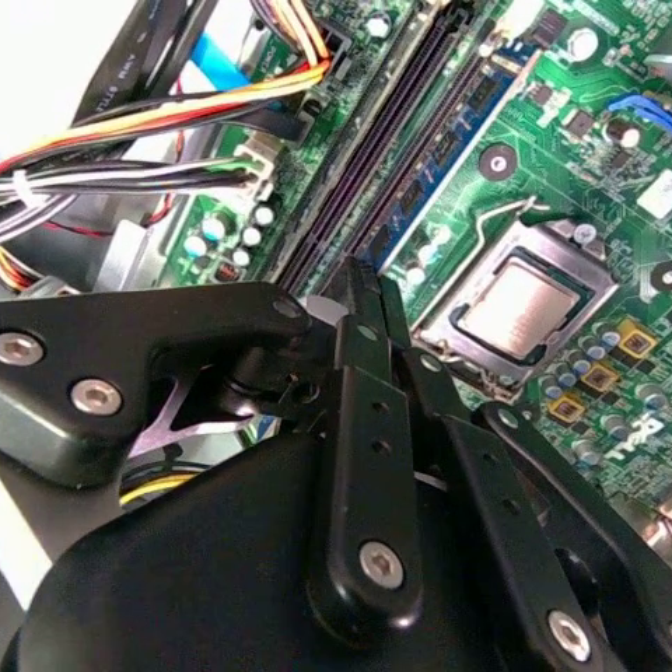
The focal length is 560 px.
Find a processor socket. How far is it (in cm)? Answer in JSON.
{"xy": [521, 300], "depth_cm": 19.5}
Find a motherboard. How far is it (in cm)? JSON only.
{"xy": [549, 167], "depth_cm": 17.6}
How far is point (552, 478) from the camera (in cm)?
10.9
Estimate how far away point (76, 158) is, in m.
0.138
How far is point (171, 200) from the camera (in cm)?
20.1
